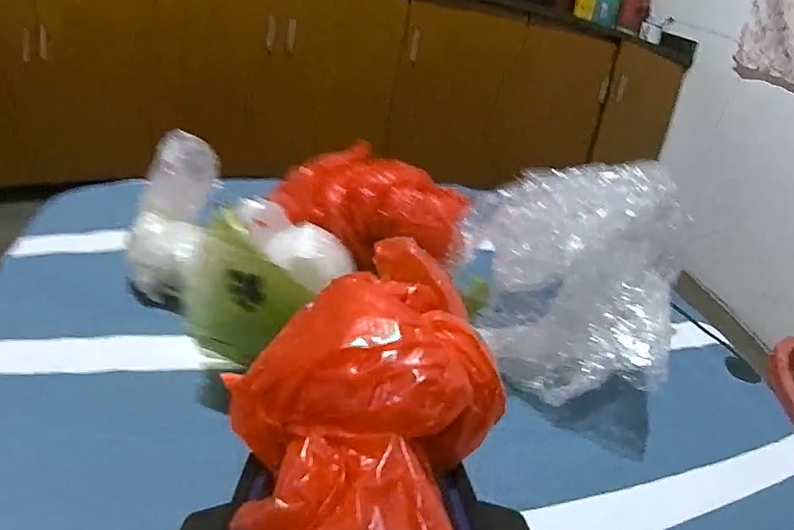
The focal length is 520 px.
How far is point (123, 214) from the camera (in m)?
0.39
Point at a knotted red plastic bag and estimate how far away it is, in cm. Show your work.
Position in the image: (365, 199)
Endpoints: (348, 248), (402, 161)
Span in the image = sqrt((402 - 348)^2 + (248 - 161)^2) = 102 px
Real span: about 5.8 cm
Distance from the camera = focal length * real span / span in the image = 520 * 5.8 / 102 = 29.6 cm
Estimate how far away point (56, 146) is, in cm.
139.1
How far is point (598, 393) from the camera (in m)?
0.29
